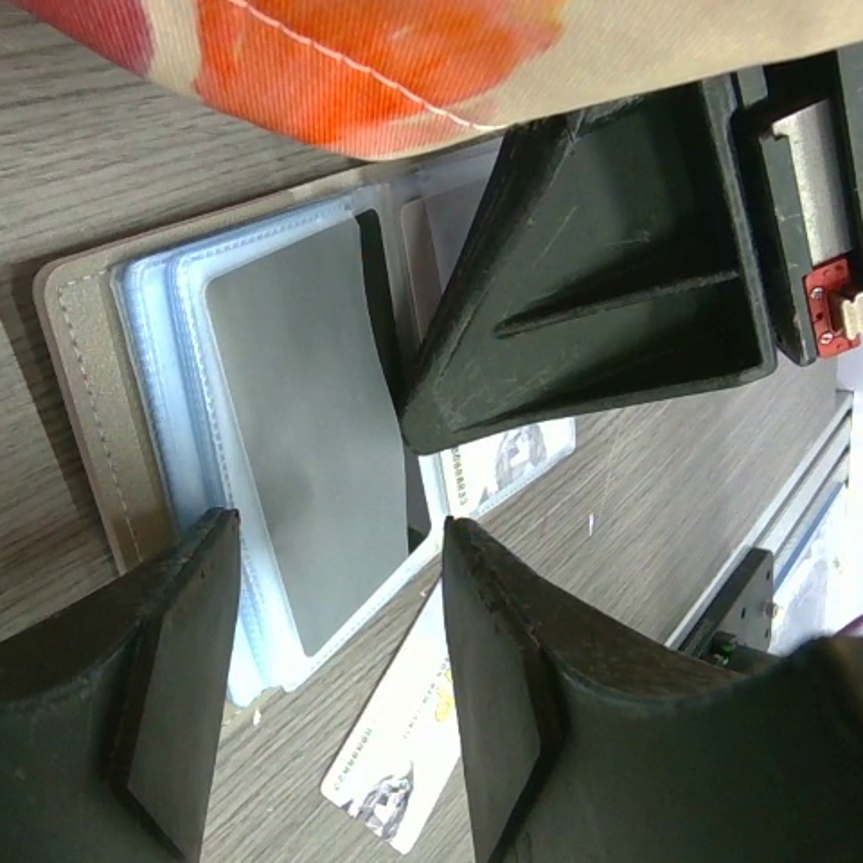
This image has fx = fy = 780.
Which has less clearance from the photo's top edge, the white VIP card near <391, 772> or the grey card near <310, 396>?
=> the grey card
If the photo were rotated 90 degrees clockwise, which would be further right: the white VIP card near <391, 772> or the grey card near <310, 396>?
=> the grey card
